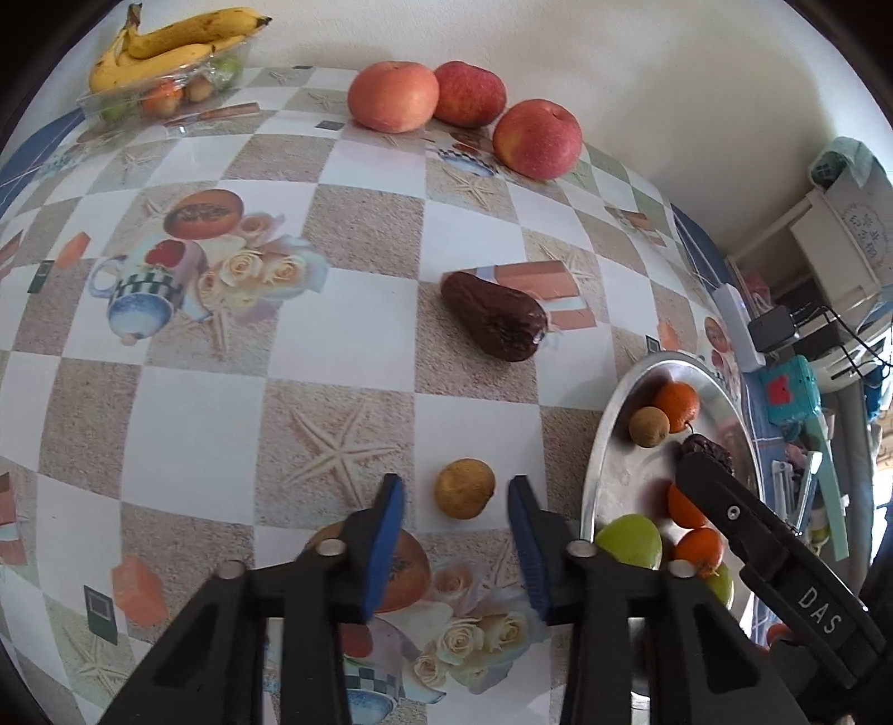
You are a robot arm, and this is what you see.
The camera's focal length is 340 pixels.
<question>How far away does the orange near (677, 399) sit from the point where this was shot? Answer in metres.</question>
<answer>About 0.184 m.</answer>
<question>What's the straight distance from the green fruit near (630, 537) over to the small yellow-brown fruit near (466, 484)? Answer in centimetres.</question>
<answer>About 8.4 cm.</answer>
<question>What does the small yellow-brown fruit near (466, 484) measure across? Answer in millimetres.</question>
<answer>About 21 mm.</answer>
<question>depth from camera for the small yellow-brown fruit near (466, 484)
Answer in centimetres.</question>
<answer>About 12.6 cm.</answer>
